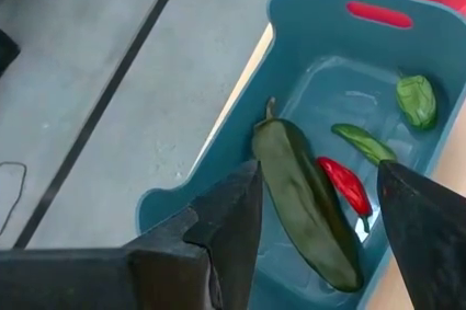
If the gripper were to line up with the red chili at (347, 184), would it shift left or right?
Right.
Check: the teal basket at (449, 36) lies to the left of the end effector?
No.
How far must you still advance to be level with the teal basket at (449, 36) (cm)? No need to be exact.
11 cm.
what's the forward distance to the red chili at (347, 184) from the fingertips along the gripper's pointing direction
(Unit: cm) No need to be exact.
12 cm.
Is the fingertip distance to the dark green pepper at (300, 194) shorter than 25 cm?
Yes.
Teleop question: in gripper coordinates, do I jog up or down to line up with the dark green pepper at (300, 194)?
Down.
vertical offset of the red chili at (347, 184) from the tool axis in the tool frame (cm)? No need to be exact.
Down by 7 cm.
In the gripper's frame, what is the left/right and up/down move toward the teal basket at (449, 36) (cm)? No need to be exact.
Right by 8 cm / up by 3 cm.
